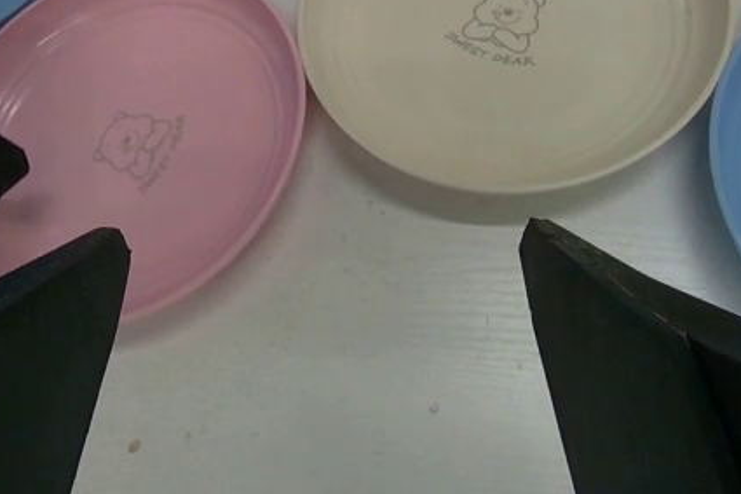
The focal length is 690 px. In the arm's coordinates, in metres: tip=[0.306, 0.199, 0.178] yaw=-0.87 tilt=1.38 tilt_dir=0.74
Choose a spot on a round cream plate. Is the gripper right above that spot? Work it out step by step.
Round cream plate: pixel (518, 14)
Spot straight below the gripper: (416, 375)
Error right in the picture: about 0.062 m
Error up in the picture: about 0.169 m
Picture right, in the arm's axes = (cos(yaw), sin(yaw)) = (cos(-0.87), sin(-0.87)) = (0.645, -0.764)
Picture up, in the arm's axes = (-sin(yaw), cos(yaw)) = (0.764, 0.645)
Move = error right * picture right + error up * picture up = 0.062 * (0.645, -0.764) + 0.169 * (0.764, 0.645) = (0.169, 0.062) m
Target = tip + move = (0.306, 0.199) + (0.169, 0.062) = (0.475, 0.261) m
Distance to move = sqrt(0.169^2 + 0.062^2) = 0.180 m
Lined up (within 0.02 m)? 0.180 >= 0.02, so no
